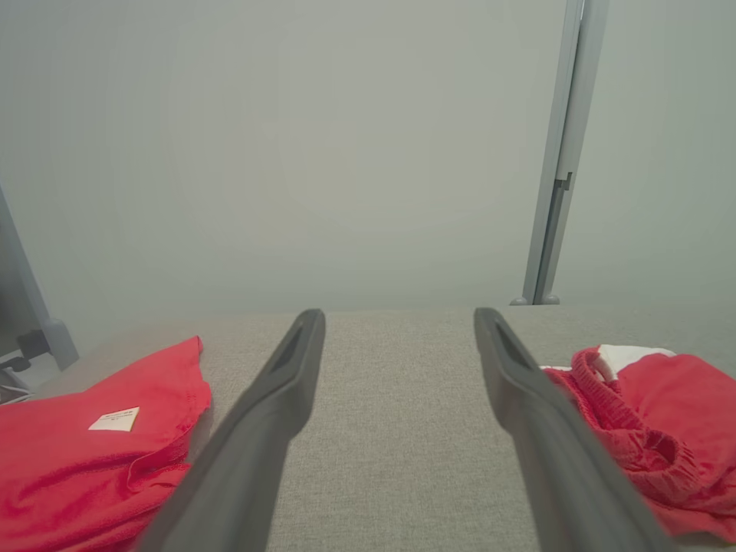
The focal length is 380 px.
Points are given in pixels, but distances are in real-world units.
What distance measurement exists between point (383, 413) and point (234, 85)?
0.592 metres

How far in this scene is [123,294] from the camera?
78.2cm

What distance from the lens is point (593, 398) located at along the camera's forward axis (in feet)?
0.787

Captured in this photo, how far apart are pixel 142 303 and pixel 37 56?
0.438 m

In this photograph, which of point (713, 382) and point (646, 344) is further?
point (646, 344)

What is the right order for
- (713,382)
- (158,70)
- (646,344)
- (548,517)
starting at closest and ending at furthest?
(548,517), (713,382), (646,344), (158,70)

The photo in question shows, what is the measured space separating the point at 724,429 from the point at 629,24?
0.709 meters

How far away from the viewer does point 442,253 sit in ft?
2.511

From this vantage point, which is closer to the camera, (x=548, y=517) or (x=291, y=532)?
(x=548, y=517)

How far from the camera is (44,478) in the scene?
0.220 meters

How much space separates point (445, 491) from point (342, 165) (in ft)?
1.914

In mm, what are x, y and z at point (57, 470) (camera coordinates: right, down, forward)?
(-182, 114, 226)

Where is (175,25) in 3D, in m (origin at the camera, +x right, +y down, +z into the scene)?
(-0.295, -0.387, 0.614)

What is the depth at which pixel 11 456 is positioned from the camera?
239mm

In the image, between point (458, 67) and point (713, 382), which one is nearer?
point (713, 382)

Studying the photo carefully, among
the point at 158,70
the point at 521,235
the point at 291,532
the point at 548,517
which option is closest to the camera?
the point at 548,517

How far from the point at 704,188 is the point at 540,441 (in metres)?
0.954

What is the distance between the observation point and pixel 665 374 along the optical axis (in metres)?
0.275

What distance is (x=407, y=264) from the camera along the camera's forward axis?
773 millimetres

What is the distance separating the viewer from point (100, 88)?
644 millimetres

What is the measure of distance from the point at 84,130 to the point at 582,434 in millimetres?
835

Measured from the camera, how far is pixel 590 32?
2.045 feet

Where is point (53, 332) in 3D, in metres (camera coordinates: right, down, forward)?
(-0.641, 0.116, 0.809)
